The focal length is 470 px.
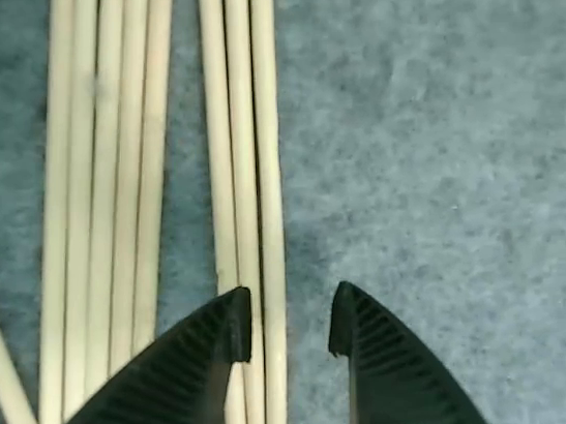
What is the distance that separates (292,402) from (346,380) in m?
0.016

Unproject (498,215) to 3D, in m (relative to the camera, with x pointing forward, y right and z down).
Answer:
(0.133, 0.061, 0.001)

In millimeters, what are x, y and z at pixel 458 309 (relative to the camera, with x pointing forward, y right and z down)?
(134, 50, 28)

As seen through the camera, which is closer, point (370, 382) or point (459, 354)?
point (370, 382)

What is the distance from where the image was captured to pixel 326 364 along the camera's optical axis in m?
0.131

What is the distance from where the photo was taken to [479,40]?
0.130 m

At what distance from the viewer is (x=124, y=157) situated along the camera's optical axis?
120 mm

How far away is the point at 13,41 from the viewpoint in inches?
4.67

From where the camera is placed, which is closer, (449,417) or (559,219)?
(449,417)

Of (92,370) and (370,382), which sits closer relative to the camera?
(370,382)

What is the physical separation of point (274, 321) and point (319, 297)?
14mm

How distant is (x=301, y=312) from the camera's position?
129 mm

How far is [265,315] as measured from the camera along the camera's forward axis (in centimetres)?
12.6

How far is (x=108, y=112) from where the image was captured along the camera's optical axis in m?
0.119

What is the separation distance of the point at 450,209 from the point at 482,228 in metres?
0.011

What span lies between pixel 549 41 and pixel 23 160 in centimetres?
14.7

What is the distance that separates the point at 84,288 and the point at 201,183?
0.131 feet

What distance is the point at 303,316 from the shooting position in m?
0.129

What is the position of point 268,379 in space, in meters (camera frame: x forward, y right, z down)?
(0.125, -0.004, 0.045)

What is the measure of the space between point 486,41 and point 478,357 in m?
0.090

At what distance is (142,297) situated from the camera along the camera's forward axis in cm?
12.3
